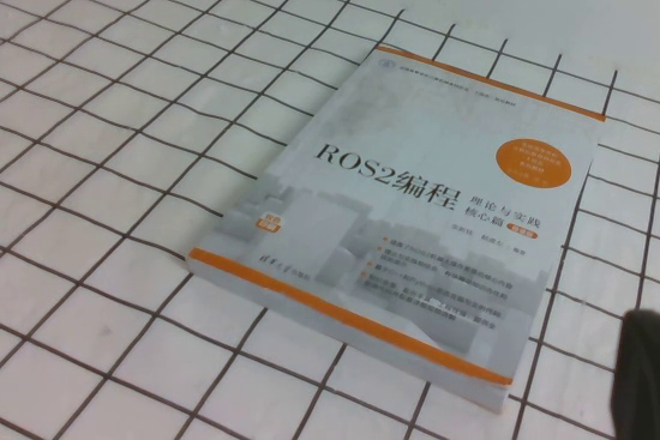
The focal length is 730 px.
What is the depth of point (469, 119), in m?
0.532
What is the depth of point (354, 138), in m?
0.501
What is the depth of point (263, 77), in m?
0.564
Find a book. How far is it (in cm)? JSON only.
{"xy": [420, 225], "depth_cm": 44.3}
